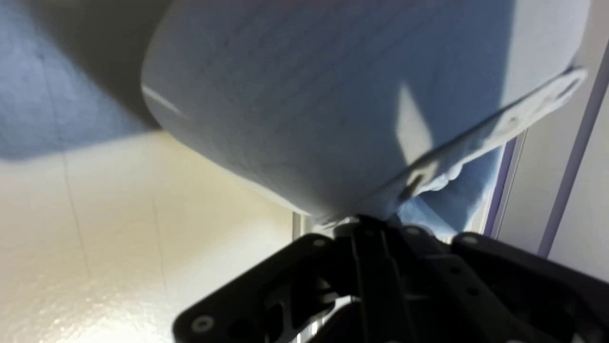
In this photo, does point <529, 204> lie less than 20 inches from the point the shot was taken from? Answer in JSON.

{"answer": false}

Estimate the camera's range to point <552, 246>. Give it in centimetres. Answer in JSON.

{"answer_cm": 100.4}

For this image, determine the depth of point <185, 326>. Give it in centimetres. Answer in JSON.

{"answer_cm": 8.2}

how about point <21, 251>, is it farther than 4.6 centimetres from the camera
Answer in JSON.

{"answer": true}

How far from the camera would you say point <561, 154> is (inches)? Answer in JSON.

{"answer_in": 37.4}

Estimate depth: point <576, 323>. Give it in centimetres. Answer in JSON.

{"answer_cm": 9.4}

